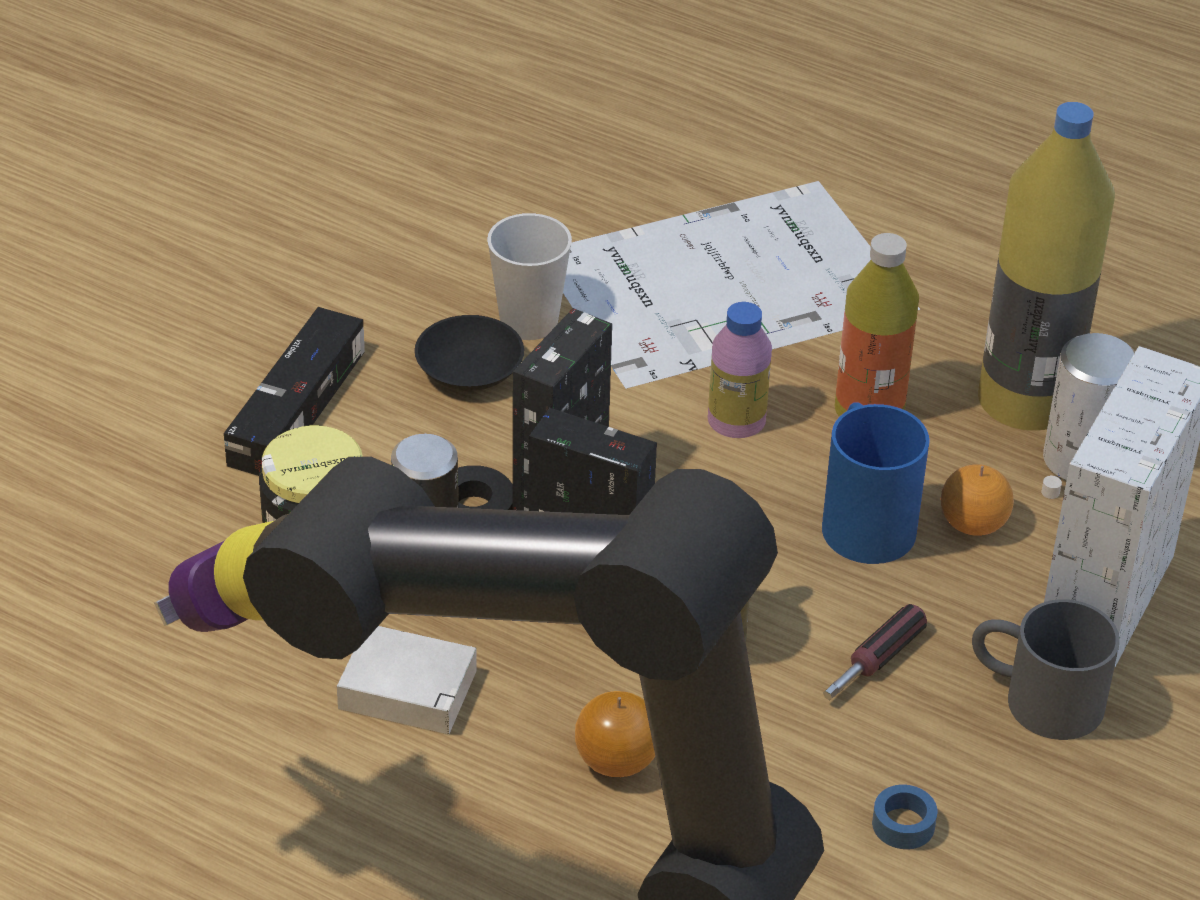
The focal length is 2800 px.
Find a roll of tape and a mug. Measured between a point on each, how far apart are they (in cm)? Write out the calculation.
Roll of tape: at (900, 831), depth ≈ 210.3 cm
Mug: at (1056, 666), depth ≈ 214.9 cm
Offset across the image ≈ 17.3 cm
Depth offset = 214.9 - 210.3 = 4.6 cm
Distance = √(offset across the image² + depth offset²) = √(17.3² + 4.6²) = 17.9 cm
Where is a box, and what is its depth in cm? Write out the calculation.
Position in the image: (408, 679)
Edge pixels: (347, 664), (466, 691)
Apparent size = √((466 - 347)² + (691 - 664)²) = 122 px
Actual size ≈ 9.7 cm
Depth = focal length × actual size / apparent size = 2800 × 9.7 / 122 = 222.6 cm
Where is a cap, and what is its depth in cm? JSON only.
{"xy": [1051, 487], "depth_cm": 239.4}
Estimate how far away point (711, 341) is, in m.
2.545
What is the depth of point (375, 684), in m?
2.189
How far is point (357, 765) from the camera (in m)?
2.164
